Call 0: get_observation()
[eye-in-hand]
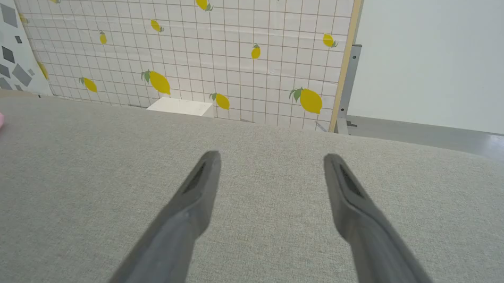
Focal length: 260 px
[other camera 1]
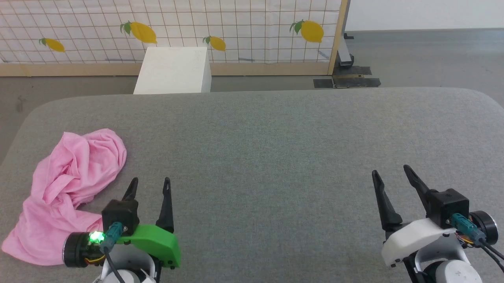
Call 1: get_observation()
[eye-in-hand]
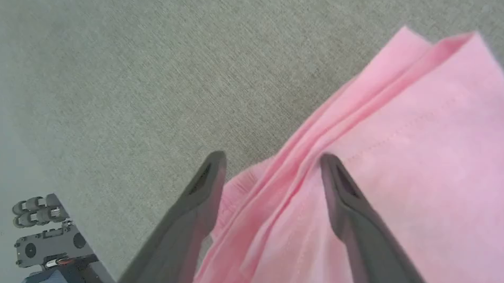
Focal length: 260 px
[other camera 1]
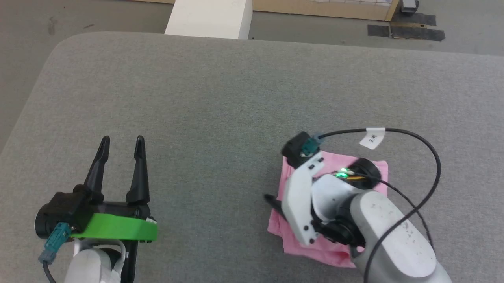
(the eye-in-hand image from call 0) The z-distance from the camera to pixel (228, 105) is 40 in.
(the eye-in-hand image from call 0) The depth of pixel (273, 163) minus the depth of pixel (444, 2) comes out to -18 in.
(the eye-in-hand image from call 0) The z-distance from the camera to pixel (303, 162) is 14 in.
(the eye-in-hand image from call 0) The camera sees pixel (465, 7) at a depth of 32 in.
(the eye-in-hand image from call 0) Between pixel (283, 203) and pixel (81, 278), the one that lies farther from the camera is pixel (283, 203).
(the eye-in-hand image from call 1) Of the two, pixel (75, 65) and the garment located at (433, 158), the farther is pixel (75, 65).
